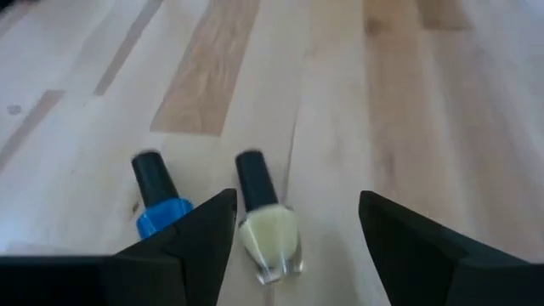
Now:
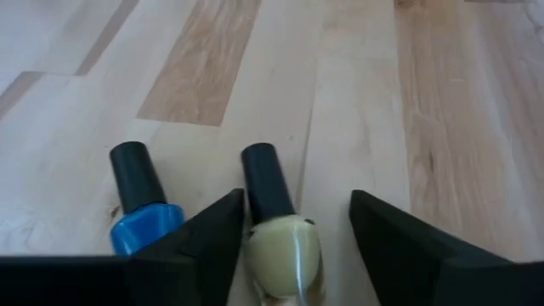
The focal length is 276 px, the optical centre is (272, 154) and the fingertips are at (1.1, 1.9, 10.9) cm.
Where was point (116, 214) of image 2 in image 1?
[137, 209]
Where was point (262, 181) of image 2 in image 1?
[255, 179]
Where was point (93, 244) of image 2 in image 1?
[118, 234]
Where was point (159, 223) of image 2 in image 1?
[175, 213]
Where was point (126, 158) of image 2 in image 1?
[145, 165]
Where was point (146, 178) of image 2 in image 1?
[163, 179]
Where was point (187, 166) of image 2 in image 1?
[193, 168]
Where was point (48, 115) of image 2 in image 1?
[73, 128]
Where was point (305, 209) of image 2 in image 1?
[289, 200]
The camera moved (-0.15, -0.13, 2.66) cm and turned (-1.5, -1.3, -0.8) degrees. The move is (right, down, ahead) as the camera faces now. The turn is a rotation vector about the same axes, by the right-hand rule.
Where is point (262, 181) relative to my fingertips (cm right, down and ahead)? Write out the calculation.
Match in image 1: (255, 179)
Lens distortion: small
With the camera's turn undone = (255, 179) rotated by (1.5, 1.3, 0.8) degrees = (261, 172)
Disparity in y = 172 - 181 = -9 px, too small to triangulate
Depth by eye ~ 9.7 cm
Right of the camera = (x - centre x) * depth / focal length = (262 - 272) * 9.7 / 276 = -0.4 cm
Down from the camera = (y - centre y) * depth / focal length = (181 - 154) * 9.7 / 276 = 0.9 cm
From the fingertips = (right, down, depth) - fingertips = (-0.4, 0.9, 9.7) - (1.1, 1.9, 10.9) = (-1.5, -1.0, -1.2) cm
If I closed now, would that point be between the fingertips? maybe
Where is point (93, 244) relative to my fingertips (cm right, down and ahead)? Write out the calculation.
Match in image 1: (118, 234)
Lens distortion: small
With the camera's turn undone = (118, 234) rotated by (1.5, 1.3, 0.8) degrees = (126, 223)
Disparity in x = 126 - 93 = 33 px
Pixels from centre = 126 - 272 = -146 px
Depth = (focal length * move right - pixels from centre * move ahead) / disparity = (276 * (-0.15) - (-146) * 2.66) / 33 = (-41.4 - (-388.36)) / 33 = 346.96 / 33 = 10.5 cm
Right of the camera = (x - centre x) * depth / focal length = (93 - 272) * 10.5 / 276 = -6.8 cm
Down from the camera = (y - centre y) * depth / focal length = (244 - 154) * 10.5 / 276 = 3.4 cm
From the fingertips = (right, down, depth) - fingertips = (-6.8, 3.4, 10.5) - (1.1, 1.9, 10.9) = (-7.9, 1.5, -0.4) cm
If I closed now, would that point be between the fingertips? no
